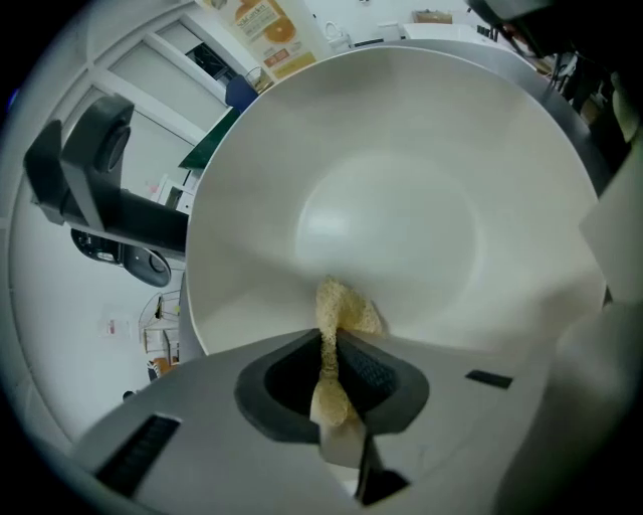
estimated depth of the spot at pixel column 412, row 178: 12.6 cm
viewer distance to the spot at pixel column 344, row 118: 12.8 cm
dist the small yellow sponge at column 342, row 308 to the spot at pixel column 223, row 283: 10.8 cm
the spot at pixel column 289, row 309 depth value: 14.0 cm
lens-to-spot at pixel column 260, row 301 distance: 13.6 cm
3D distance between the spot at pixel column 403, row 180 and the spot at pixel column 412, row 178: 0.9 cm
